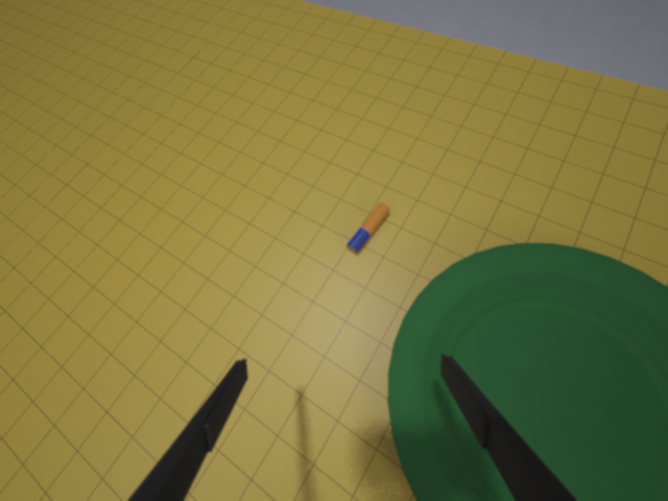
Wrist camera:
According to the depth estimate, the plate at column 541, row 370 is 19cm from the camera.
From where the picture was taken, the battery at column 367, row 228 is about 23cm away.
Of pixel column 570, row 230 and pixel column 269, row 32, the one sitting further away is pixel column 269, row 32.
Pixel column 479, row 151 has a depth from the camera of 26cm.
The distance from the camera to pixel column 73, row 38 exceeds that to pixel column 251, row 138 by 11cm.
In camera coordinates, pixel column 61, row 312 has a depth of 25cm.
